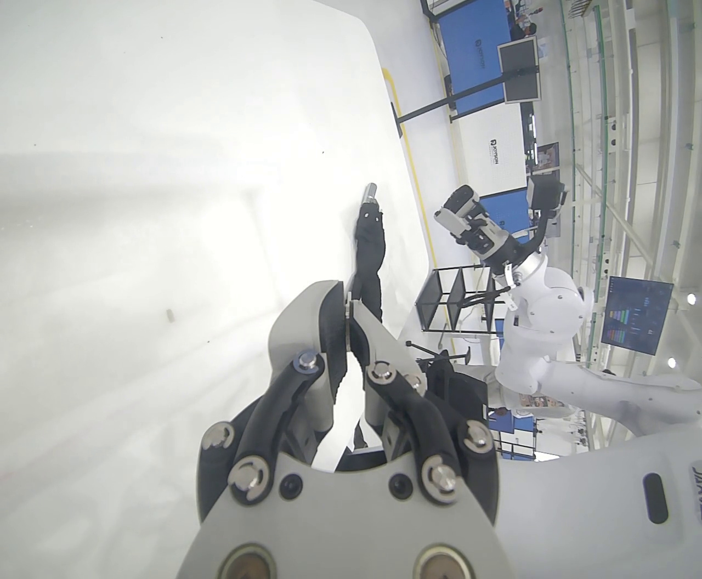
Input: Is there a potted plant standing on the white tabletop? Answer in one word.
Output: No
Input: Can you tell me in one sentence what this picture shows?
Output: A robot gripper is over a white tabletop with a long black item on it, while a white robot arm, shelves and screens appear in a bright room beyond.
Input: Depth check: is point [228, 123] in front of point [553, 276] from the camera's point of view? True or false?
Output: True.
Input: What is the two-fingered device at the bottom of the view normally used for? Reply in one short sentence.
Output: It is used to grasp and hold objects.
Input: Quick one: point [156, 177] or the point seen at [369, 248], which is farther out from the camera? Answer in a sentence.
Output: The farther one is the point seen at [369, 248].
